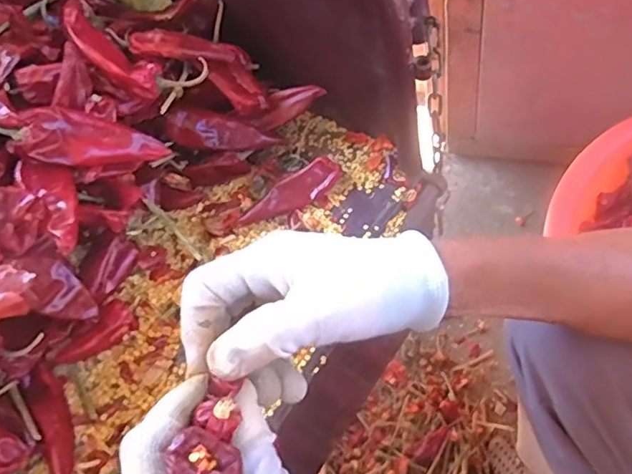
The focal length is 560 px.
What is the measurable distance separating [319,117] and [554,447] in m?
0.327

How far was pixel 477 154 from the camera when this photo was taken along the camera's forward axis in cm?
97.9

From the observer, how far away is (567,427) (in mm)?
402

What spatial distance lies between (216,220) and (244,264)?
0.159m

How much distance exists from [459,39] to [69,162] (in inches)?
22.82

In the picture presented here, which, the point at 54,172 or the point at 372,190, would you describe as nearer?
the point at 54,172

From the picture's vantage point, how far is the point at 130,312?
417 millimetres

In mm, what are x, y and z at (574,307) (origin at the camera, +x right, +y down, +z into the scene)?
(160, 44, 332)

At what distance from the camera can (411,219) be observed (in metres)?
0.427

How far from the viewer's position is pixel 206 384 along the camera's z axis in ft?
0.907

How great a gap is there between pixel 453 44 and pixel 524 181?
0.308 meters

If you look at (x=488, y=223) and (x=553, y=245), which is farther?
(x=488, y=223)

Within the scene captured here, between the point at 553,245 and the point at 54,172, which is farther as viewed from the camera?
the point at 54,172

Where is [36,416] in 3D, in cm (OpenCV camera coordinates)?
(-17.0, 10.9, 38.4)

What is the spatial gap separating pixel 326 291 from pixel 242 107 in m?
0.211

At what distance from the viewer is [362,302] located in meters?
0.276

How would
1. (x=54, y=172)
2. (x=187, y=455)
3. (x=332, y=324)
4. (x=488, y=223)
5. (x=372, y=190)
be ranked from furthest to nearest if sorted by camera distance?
1. (x=488, y=223)
2. (x=372, y=190)
3. (x=54, y=172)
4. (x=332, y=324)
5. (x=187, y=455)

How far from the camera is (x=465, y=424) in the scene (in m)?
0.744

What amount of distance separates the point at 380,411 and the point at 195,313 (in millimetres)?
577

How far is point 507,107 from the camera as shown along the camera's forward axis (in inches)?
33.58

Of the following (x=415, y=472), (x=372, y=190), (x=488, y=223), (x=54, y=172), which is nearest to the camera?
(x=54, y=172)

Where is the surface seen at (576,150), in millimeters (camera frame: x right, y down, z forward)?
(445, -148, 897)

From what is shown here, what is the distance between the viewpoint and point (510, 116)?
86.9cm
